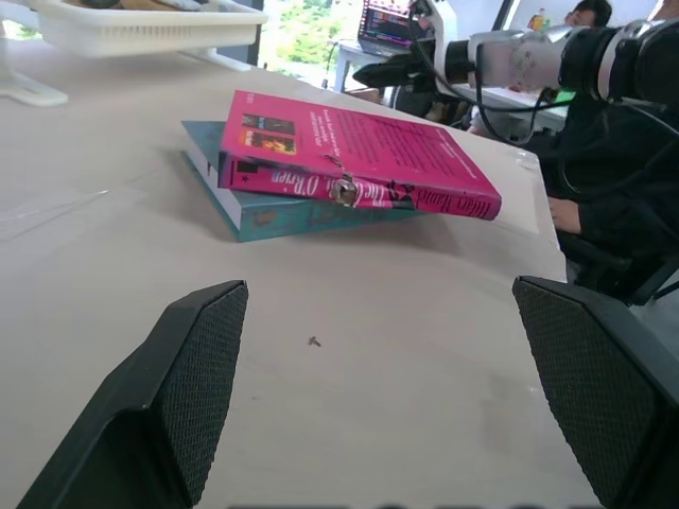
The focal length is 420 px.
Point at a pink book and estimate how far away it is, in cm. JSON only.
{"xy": [283, 145], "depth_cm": 31.8}
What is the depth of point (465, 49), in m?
0.46
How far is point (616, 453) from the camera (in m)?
0.07
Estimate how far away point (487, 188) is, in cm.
35.3
